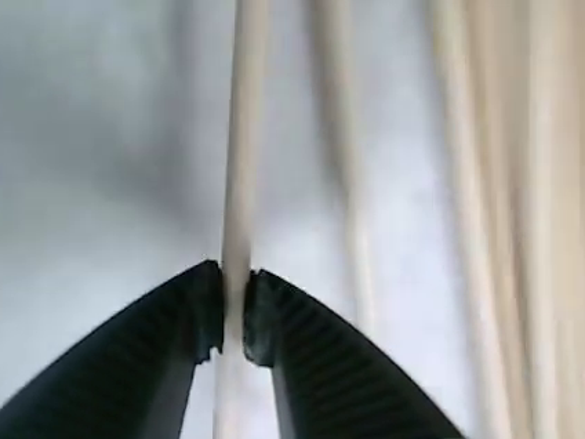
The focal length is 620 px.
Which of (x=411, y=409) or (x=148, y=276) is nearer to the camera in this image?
(x=411, y=409)

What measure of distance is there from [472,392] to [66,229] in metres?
0.11

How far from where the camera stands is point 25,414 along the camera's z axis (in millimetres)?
89

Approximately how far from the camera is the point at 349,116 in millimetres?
132

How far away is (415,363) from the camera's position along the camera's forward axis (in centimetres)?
15.5

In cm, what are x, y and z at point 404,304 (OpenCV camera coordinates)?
(2.6, 2.0, 14.9)

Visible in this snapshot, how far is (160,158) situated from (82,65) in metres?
0.03

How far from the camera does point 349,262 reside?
14.4 cm

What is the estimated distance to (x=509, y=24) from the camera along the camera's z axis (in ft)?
0.43

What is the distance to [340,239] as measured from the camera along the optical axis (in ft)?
0.46

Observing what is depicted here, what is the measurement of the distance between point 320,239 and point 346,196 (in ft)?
0.04

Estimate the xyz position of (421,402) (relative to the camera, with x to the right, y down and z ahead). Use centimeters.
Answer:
(1.9, 2.7, 9.4)

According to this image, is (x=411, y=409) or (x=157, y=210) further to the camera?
(x=157, y=210)

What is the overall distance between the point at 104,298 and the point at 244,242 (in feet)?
0.12

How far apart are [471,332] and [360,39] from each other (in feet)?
0.25

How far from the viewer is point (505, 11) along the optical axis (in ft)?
0.43

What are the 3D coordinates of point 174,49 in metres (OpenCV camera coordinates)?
(-0.024, -0.035, 0.124)

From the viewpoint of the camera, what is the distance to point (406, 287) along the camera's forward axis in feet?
0.48

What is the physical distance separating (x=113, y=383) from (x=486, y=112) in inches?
3.72

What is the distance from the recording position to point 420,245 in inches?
5.69
